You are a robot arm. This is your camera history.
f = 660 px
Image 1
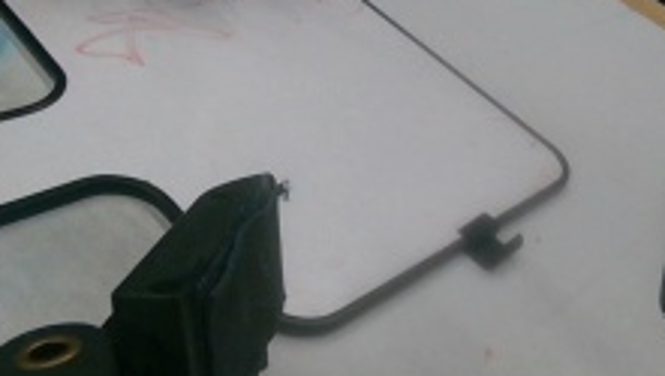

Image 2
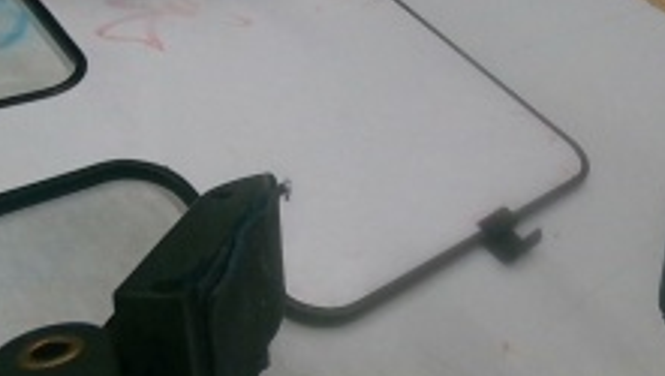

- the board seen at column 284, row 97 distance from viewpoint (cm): 26
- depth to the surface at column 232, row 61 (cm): 26
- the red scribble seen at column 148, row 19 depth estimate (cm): 27
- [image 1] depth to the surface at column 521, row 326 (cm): 21
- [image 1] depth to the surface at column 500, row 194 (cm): 25
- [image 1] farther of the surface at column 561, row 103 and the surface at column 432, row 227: surface at column 561, row 103
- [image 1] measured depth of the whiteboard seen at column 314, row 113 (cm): 26
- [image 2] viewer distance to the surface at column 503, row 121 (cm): 28
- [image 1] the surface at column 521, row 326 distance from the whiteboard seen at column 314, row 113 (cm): 12
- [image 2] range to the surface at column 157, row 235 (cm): 20
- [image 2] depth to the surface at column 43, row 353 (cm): 7
